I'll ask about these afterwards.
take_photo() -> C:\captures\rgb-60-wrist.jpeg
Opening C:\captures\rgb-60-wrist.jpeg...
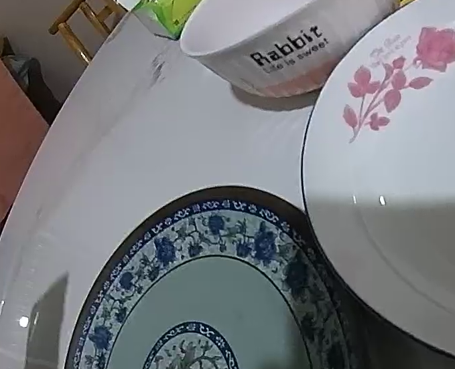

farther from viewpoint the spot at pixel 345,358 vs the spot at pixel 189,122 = The spot at pixel 189,122
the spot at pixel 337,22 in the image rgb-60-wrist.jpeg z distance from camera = 0.159 m
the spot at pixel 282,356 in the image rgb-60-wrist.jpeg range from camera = 0.138 m
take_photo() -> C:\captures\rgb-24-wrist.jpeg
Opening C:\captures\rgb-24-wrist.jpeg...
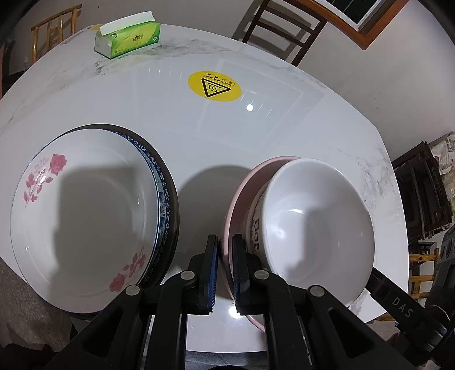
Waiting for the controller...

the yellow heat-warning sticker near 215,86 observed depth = 0.286 m
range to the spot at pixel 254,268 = 0.082 m
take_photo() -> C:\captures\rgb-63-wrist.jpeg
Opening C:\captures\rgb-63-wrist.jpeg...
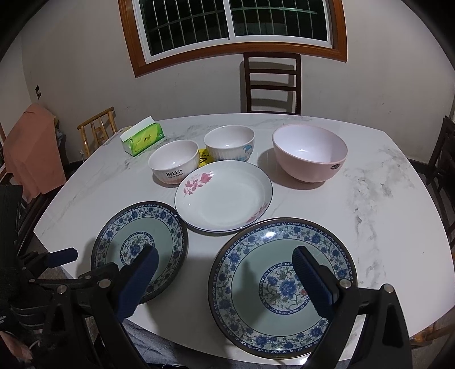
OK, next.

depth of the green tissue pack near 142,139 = 0.502 m
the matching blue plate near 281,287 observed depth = 0.196 m
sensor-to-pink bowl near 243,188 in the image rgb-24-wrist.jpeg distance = 0.125 m
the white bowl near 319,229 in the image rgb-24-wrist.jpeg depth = 0.154 m
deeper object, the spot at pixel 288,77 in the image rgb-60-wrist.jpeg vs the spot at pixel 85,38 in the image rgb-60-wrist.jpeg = The spot at pixel 85,38 in the image rgb-60-wrist.jpeg
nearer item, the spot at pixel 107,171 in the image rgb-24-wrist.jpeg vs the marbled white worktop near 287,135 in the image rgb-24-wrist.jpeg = The spot at pixel 107,171 in the image rgb-24-wrist.jpeg
